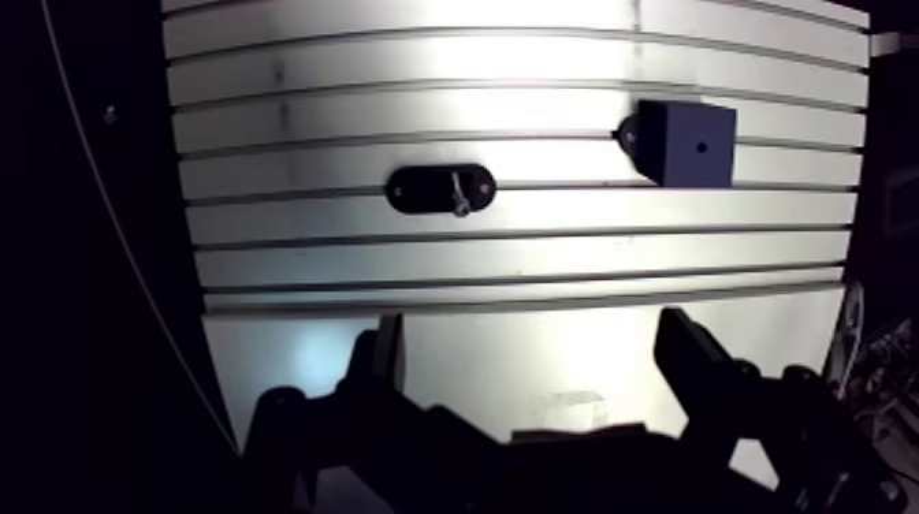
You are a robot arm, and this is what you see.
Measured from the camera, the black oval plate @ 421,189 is 48.9 cm away.
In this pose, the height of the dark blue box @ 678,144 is 7.1 cm.
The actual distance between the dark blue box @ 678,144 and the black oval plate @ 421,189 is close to 24.0 cm.
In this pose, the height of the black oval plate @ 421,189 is 2.0 cm.
